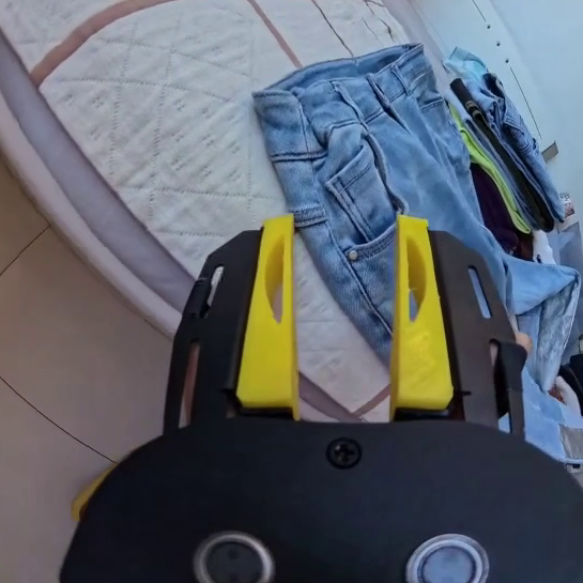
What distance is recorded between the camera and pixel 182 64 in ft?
0.535

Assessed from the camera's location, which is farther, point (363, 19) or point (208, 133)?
point (363, 19)

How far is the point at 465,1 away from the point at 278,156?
254.7 cm

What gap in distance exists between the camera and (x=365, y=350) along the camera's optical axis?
27.7 cm

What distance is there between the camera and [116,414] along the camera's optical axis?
670 millimetres

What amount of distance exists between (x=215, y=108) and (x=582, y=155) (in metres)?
3.200

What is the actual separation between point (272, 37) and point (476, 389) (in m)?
0.305

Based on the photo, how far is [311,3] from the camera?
0.305 m

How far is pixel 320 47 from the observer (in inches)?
11.19

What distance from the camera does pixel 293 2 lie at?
0.264 metres

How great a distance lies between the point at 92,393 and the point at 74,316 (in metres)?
0.185

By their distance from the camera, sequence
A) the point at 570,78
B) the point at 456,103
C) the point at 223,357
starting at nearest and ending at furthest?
1. the point at 223,357
2. the point at 456,103
3. the point at 570,78

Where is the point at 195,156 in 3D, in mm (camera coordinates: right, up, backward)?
(-66, 86, -181)

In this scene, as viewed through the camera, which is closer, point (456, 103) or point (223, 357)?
point (223, 357)

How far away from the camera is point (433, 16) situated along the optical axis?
4.650ft

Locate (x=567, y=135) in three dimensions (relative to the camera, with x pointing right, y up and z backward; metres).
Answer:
(2.379, 1.223, -1.623)

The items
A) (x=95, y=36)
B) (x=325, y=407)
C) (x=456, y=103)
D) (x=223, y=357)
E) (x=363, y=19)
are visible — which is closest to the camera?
(x=223, y=357)

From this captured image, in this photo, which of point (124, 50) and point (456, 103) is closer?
point (124, 50)

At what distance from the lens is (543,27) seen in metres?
1.100

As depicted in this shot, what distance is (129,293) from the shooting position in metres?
0.242

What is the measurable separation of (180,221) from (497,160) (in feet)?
2.332

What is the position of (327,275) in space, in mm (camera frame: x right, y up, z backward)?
(28, 12, -234)

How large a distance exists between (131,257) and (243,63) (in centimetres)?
17.4
